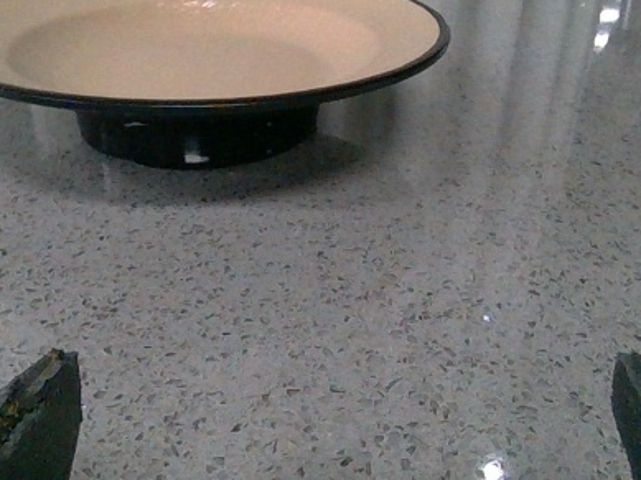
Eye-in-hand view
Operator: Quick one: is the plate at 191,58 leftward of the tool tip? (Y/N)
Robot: Y
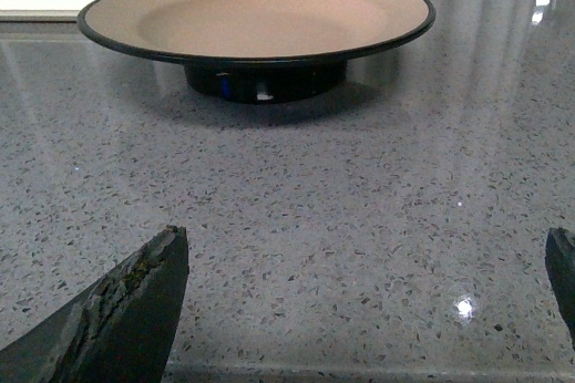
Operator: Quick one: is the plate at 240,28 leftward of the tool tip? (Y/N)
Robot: Y
